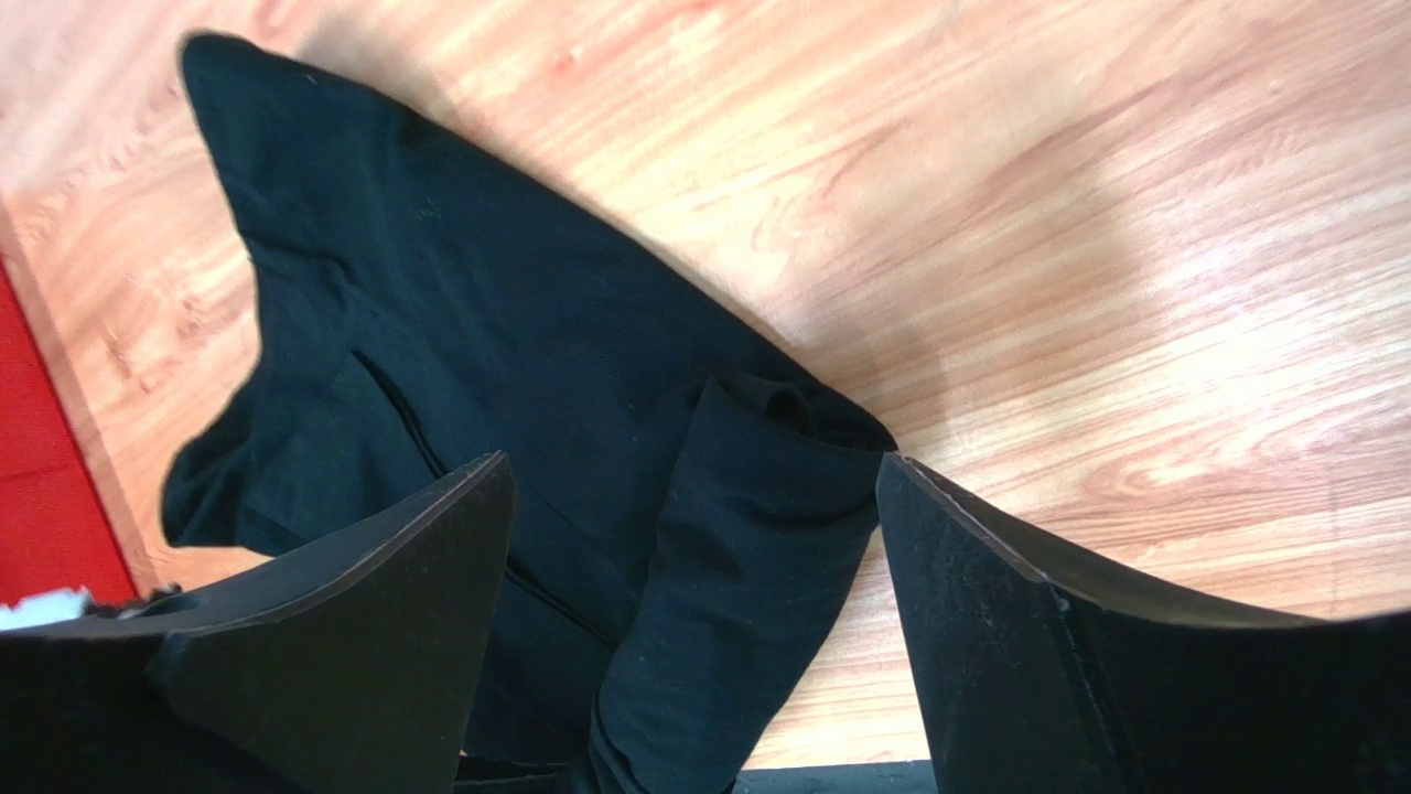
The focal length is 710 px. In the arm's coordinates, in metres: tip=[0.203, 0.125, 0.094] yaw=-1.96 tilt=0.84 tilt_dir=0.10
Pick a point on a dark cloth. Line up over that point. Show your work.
Dark cloth: pixel (477, 326)
Where the gripper would land: (811, 415)
Error right in the image ≈ -0.137 m
Error up in the image ≈ 0.024 m
Image right, in the arm's axes = (cos(yaw), sin(yaw)) = (cos(-1.96), sin(-1.96)) = (-0.379, -0.925)
Image up, in the arm's axes = (-sin(yaw), cos(yaw)) = (0.925, -0.379)
Move = error right × image right + error up × image up = -0.137 × (-0.379, -0.925) + 0.024 × (0.925, -0.379) = (0.074, 0.118) m
Goal = tip + move = (0.203, 0.125) + (0.074, 0.118) = (0.277, 0.243) m
Distance to move = √(0.074² + 0.118²) = 0.139 m
Lined up before moving (within 0.02 m)? 0.139 ≥ 0.02, so no
